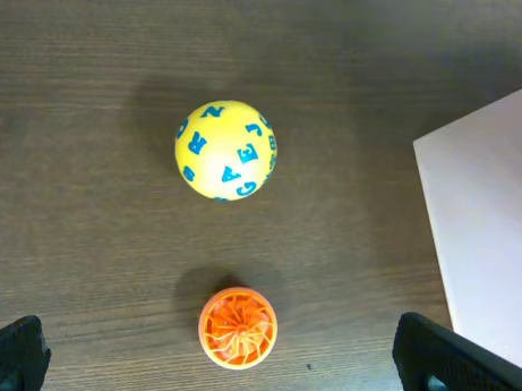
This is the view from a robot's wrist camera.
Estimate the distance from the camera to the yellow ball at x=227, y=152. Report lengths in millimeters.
216mm

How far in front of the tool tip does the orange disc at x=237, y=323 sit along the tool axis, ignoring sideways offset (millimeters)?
108mm

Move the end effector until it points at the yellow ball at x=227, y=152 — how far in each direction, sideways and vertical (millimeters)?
2mm right and 5mm up

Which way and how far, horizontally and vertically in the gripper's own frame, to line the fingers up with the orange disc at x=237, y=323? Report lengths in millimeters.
8mm right and 100mm down

